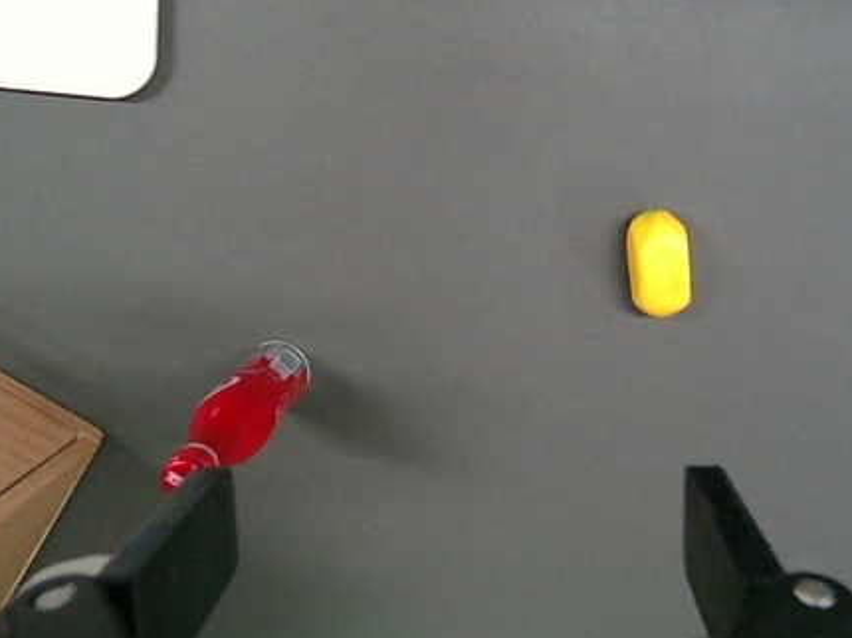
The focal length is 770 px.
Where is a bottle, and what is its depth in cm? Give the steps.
Pixel: (236, 417)
Edge pixels: (208, 396), (261, 449)
Apparent size = √((261 - 208)² + (449 - 396)²) = 75 px
Physical size ≈ 5.0 cm
Distance = focal length · physical size / apparent size = 770 · 5.0 / 75 = 51.3 cm
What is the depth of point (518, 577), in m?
0.650
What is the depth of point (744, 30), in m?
0.580
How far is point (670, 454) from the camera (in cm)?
63.2
